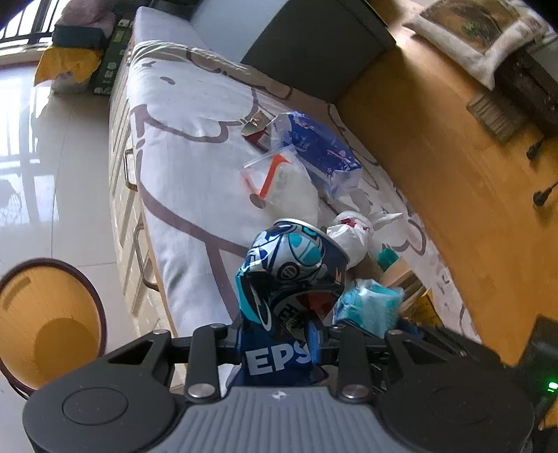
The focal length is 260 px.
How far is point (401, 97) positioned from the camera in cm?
56.5

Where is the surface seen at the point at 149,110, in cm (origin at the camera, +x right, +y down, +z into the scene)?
(-15.6, -17.4, 25.3)

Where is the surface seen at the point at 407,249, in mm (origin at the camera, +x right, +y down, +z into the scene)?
(261, -8, 478)

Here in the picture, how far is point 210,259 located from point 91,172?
2.871ft

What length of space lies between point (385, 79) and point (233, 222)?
0.686 metres

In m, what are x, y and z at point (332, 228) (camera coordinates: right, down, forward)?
(0.053, -0.024, 0.246)

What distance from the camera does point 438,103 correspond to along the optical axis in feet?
1.629

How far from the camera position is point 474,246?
49.4 centimetres

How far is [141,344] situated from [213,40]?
32.39 inches

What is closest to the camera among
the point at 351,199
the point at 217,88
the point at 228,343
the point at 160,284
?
the point at 228,343

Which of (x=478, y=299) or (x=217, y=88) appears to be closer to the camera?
(x=217, y=88)

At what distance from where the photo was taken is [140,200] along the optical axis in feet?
0.698

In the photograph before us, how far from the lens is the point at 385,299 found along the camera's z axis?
0.648 feet

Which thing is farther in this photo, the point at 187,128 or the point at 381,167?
the point at 381,167

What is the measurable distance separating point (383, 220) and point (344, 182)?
7.4 centimetres

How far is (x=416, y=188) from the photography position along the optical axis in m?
0.590

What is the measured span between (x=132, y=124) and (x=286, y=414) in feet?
1.074

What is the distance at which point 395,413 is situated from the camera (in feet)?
0.158

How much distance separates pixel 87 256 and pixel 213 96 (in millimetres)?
571

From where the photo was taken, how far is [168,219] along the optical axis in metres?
0.199

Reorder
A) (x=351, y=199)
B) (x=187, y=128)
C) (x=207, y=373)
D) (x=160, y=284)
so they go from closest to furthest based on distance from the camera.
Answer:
1. (x=207, y=373)
2. (x=160, y=284)
3. (x=187, y=128)
4. (x=351, y=199)

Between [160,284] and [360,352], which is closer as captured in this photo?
[360,352]

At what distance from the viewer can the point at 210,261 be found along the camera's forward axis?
7.77 inches
